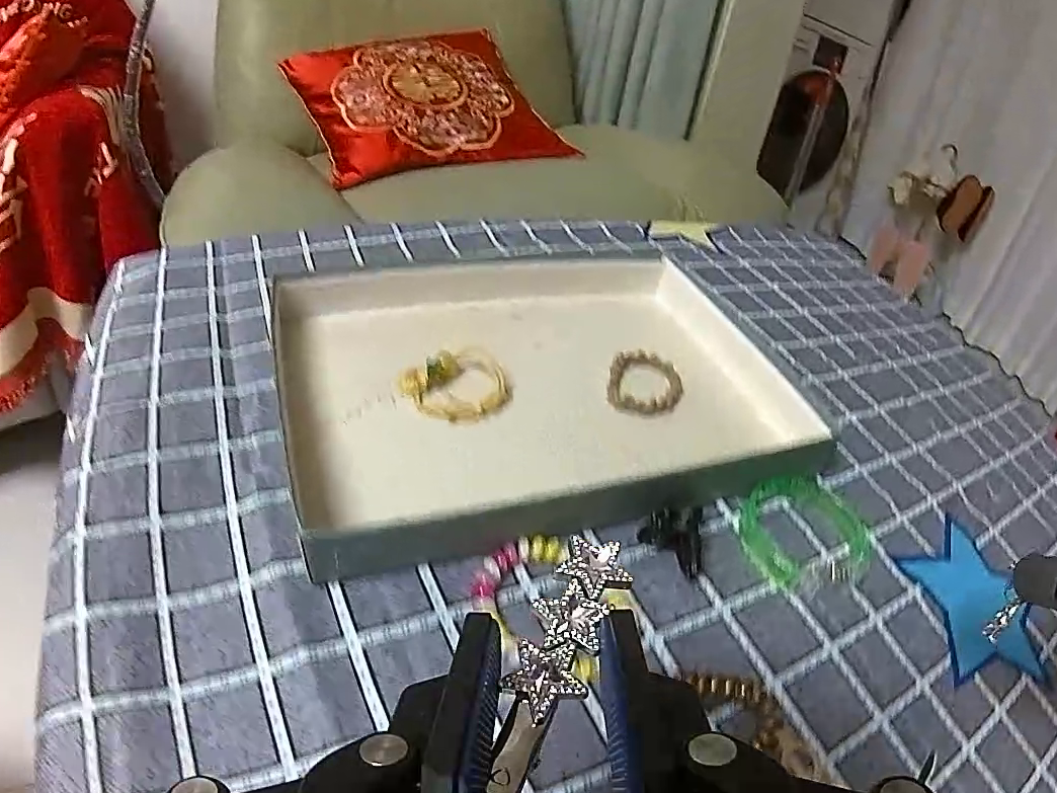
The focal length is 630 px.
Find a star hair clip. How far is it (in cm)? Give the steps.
Position in the image: (552, 670)
Edge pixels: (518, 660), (587, 688)
Size in the image = √((587 − 518)² + (688 − 660)²) = 74 px
Physical size ≈ 1.6 cm
Distance = focal length × physical size / size in the image = 630 × 1.6 / 74 = 13.6 cm
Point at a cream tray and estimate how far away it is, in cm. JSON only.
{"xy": [389, 487], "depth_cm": 29.0}
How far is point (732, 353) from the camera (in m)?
0.413
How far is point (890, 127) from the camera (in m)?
1.992
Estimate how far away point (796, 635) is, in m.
0.272
